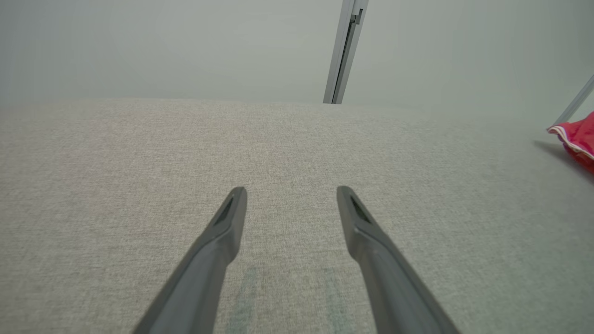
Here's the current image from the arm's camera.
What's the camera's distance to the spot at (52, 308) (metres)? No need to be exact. It's roughly 0.11 metres from the lens.
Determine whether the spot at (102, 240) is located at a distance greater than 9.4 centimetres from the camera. Yes.
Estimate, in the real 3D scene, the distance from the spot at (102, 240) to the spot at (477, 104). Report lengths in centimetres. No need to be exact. Straight line: 107 centimetres.
